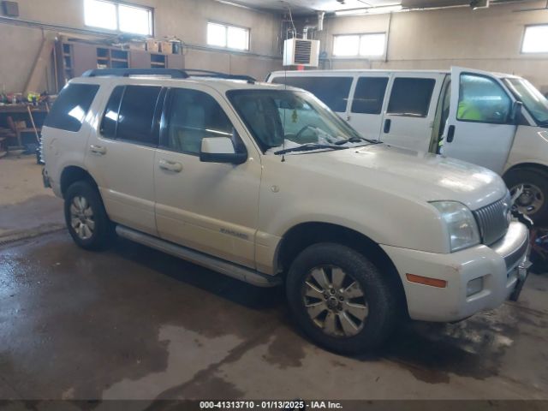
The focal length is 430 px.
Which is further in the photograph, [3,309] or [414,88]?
[414,88]

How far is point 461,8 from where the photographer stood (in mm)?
12406

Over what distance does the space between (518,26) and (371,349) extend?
40.1 ft

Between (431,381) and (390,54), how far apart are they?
43.1 feet

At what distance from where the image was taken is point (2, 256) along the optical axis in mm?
4258

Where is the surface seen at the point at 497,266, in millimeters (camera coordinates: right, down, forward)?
(1255, 344, 2436)

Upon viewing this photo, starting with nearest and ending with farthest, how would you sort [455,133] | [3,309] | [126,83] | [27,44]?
1. [3,309]
2. [126,83]
3. [455,133]
4. [27,44]

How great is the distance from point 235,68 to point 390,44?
5.20 metres

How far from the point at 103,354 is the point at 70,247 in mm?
2107

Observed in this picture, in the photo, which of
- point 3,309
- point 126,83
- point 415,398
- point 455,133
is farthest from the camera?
point 455,133

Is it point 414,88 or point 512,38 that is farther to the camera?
point 512,38

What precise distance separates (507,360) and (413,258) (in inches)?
44.8

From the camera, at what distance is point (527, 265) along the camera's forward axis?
2895mm

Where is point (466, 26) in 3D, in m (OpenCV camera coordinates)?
(5.52, -5.15, 12.44)

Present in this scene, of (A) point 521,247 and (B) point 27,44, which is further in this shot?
(B) point 27,44

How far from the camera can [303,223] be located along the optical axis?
276cm

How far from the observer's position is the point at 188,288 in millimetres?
3688

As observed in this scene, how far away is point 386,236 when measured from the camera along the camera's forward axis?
2432 millimetres

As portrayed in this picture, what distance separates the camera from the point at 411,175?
8.87ft

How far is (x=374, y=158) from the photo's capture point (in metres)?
3.06

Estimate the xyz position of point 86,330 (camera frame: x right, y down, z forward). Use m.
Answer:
(-1.30, 0.86, 3.00)

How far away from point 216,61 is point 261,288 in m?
12.0

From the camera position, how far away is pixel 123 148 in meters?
3.73
